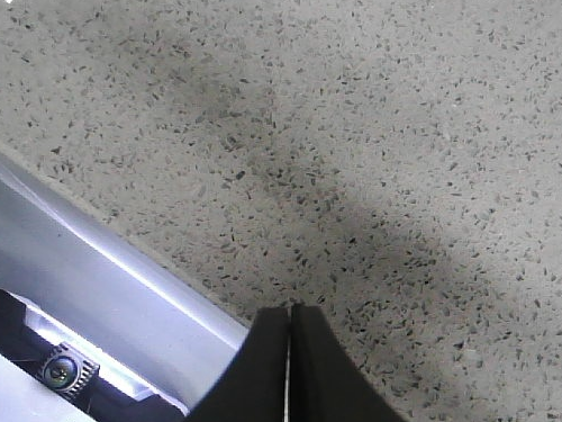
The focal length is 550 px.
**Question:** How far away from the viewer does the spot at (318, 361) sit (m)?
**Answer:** 0.087 metres

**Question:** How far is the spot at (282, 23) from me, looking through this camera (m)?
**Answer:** 0.224 metres

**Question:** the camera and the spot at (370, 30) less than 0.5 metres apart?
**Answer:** yes

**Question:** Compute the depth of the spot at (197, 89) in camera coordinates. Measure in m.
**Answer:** 0.213 metres

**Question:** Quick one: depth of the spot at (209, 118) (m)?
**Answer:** 0.210 metres

